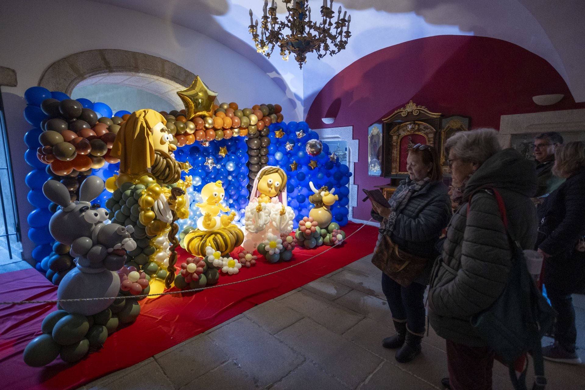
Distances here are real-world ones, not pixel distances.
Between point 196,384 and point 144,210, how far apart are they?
1.70 m

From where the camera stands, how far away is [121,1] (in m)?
4.67

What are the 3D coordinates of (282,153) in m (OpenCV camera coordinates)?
(-0.20, -0.84, 5.67)

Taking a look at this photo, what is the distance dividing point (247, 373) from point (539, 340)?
1880 mm

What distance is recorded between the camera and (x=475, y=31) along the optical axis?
192 inches

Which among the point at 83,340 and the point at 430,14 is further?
the point at 430,14

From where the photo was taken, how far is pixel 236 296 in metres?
3.34

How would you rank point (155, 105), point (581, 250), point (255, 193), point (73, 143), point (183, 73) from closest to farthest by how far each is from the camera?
point (581, 250)
point (73, 143)
point (255, 193)
point (183, 73)
point (155, 105)

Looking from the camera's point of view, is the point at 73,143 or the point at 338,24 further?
the point at 338,24

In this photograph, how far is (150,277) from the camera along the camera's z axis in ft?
10.7

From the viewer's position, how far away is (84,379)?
2.09m

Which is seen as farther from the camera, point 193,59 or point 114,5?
point 193,59

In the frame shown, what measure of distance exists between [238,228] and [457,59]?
16.6 feet

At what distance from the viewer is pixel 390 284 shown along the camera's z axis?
7.23 feet

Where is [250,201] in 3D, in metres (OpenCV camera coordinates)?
(-0.69, 0.11, 4.61)

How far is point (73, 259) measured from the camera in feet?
11.2

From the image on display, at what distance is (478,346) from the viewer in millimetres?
1343

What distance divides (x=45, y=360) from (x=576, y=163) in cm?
419

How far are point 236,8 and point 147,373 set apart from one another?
5.57 metres

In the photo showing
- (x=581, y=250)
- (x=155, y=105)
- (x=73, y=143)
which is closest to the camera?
(x=581, y=250)

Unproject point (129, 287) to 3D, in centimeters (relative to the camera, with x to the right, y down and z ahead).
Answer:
(-162, 92, 281)

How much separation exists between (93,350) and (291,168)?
13.7ft

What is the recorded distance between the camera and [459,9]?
452 cm
